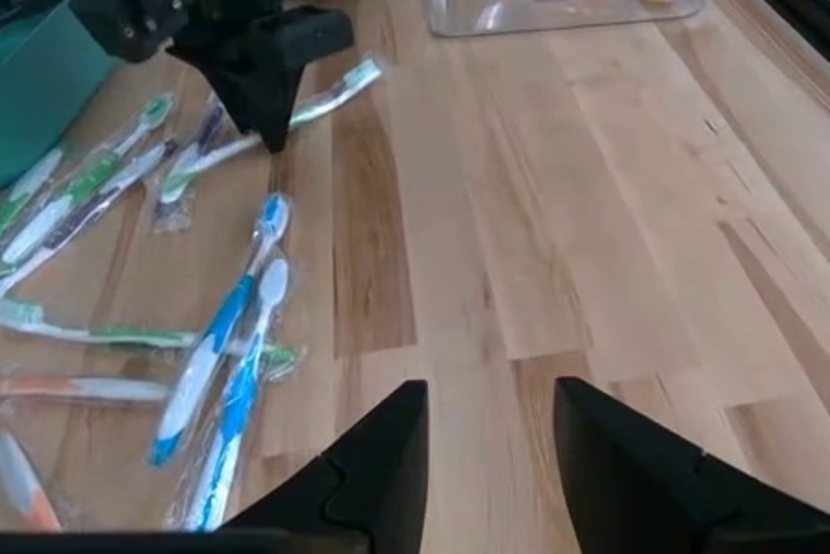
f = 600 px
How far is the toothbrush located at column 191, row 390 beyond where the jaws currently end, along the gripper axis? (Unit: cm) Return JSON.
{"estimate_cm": 15.3}
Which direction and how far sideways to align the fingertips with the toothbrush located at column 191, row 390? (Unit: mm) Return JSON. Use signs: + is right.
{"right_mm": -130}
